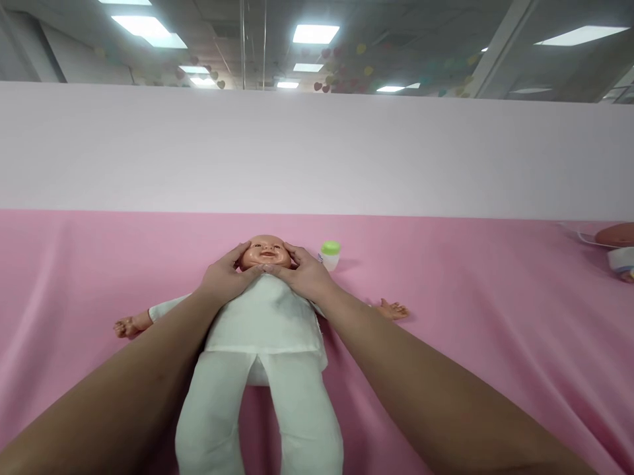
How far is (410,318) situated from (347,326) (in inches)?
7.07

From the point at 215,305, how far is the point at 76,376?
201mm

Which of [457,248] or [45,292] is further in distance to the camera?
[457,248]

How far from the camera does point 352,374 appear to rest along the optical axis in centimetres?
31.4

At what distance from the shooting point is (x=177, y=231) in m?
0.633

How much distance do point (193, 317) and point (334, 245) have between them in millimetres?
326

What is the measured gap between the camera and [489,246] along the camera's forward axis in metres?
0.786

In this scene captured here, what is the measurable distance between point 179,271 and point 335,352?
40.6cm

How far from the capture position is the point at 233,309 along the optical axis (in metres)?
0.303

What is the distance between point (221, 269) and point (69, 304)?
32.3cm

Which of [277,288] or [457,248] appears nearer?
[277,288]

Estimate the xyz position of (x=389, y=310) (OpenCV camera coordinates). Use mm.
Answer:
(118, 166, 402)

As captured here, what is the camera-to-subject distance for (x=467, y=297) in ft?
1.691

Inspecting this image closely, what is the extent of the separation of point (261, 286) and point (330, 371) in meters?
0.181

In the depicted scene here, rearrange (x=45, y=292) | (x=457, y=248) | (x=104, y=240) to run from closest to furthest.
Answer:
(x=45, y=292) → (x=104, y=240) → (x=457, y=248)

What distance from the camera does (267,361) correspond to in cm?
24.2

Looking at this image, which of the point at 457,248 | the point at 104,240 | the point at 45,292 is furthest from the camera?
the point at 457,248

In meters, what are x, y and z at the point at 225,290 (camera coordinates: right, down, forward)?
(-0.141, 0.109, 0.302)

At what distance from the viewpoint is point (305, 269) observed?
366mm

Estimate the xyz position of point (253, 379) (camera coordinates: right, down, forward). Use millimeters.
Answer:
(-79, 234, 250)

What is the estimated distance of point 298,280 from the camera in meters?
0.355

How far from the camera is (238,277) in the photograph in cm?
32.6
